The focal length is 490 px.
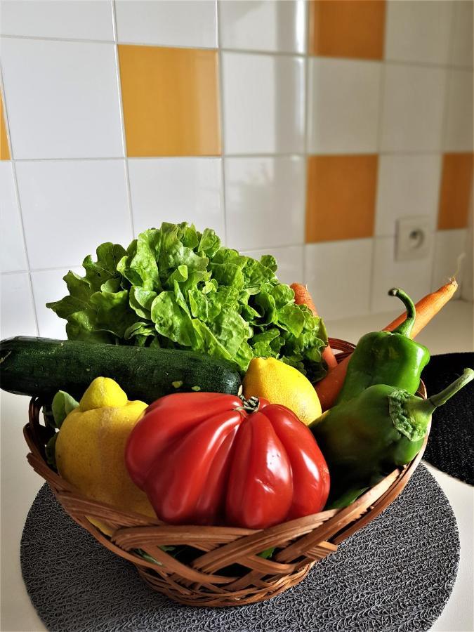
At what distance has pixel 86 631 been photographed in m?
0.44

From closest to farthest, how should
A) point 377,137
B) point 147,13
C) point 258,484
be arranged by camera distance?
point 258,484
point 147,13
point 377,137

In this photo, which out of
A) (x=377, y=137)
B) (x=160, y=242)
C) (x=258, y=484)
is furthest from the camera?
(x=377, y=137)

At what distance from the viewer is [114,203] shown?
3.32 ft

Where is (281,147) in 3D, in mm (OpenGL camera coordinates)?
(100, 380, -1108)

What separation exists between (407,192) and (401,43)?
1.13 feet

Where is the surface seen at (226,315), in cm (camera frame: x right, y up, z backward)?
(-1, 0, -62)

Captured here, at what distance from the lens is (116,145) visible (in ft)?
3.21

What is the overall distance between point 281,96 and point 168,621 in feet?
3.28

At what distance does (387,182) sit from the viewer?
1.25m

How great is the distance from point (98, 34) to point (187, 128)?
230 millimetres

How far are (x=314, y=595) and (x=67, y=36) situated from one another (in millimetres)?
967

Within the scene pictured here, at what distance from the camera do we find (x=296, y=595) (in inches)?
18.7

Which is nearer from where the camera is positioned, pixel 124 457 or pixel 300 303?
pixel 124 457

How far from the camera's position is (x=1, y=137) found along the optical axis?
35.4 inches

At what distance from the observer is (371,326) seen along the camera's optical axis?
4.11 ft

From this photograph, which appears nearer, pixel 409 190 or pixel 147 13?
pixel 147 13

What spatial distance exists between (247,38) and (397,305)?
30.7 inches

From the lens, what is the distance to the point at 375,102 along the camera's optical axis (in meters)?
1.17

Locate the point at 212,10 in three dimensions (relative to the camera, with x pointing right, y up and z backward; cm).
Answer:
(-5, 61, -98)

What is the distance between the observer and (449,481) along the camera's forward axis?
0.66 meters

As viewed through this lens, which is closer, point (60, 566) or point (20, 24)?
point (60, 566)

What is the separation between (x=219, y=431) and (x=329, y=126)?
3.12 ft
